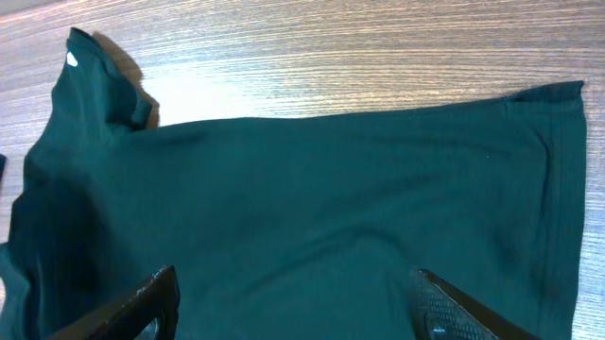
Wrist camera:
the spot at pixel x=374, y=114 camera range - 0.25 m
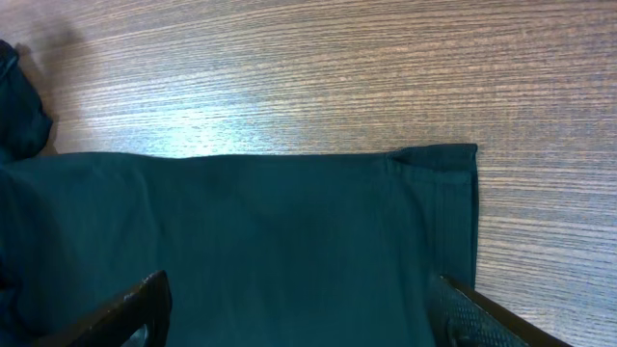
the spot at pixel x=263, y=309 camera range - 0.21 m
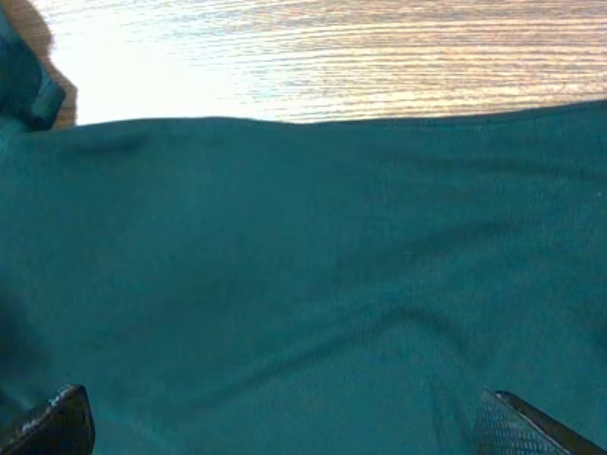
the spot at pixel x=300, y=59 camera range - 0.26 m
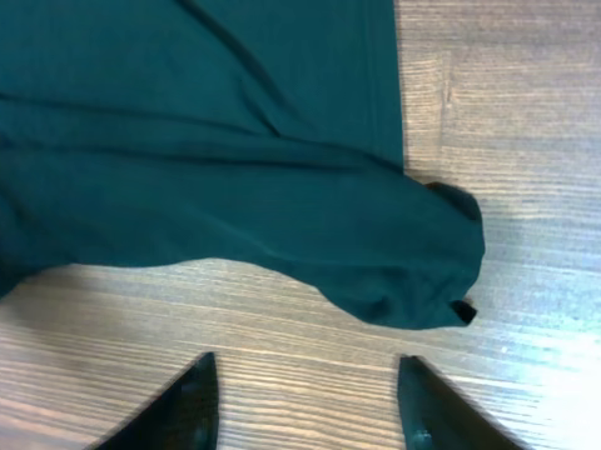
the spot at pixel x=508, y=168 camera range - 0.24 m
